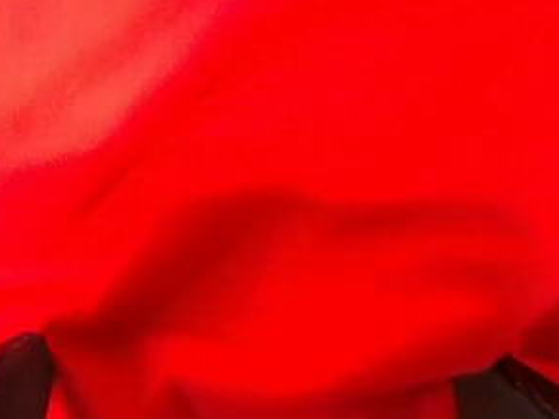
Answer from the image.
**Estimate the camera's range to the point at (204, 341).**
135 mm

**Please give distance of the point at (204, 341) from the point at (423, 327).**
39 mm

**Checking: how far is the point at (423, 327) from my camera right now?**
126 mm

